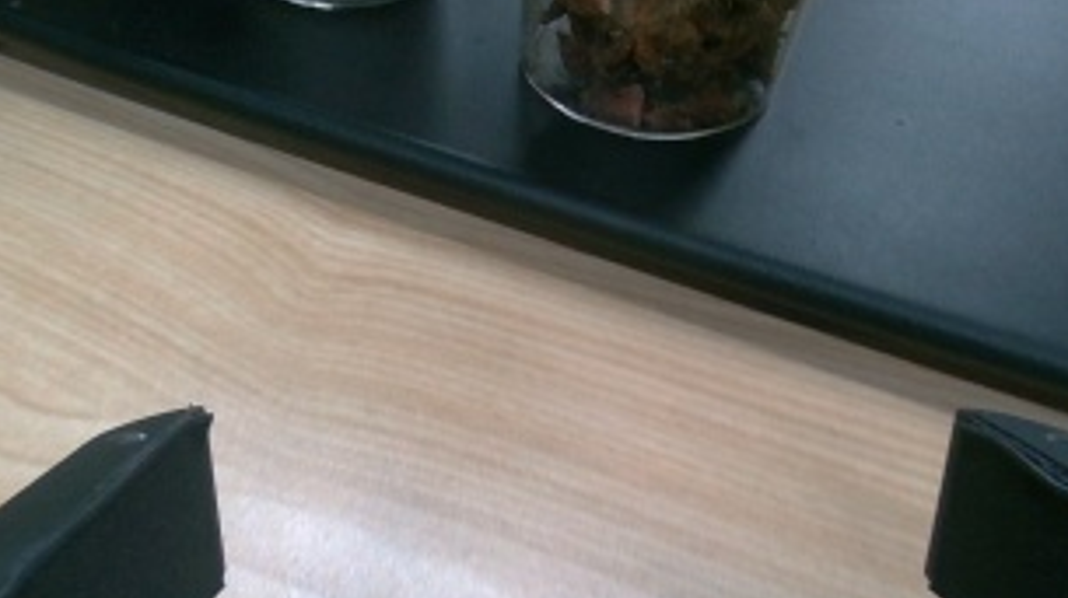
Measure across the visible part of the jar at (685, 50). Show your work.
Physical size ≈ 5.7 cm
Opposite edges: (523, 50), (779, 50)
Apparent size = 779 - 523 = 256 px
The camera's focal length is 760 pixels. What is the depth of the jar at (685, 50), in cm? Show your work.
Depth = focal length · physical size / apparent size = 760 · 5.7 / 256 = 16.9 cm
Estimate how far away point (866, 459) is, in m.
0.134
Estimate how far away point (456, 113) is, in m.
0.172
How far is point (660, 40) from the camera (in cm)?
15.6
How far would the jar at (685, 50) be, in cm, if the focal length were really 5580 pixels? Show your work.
Depth = focal length · physical size / apparent size = 5580 · 5.7 / 256 = 124.2 cm
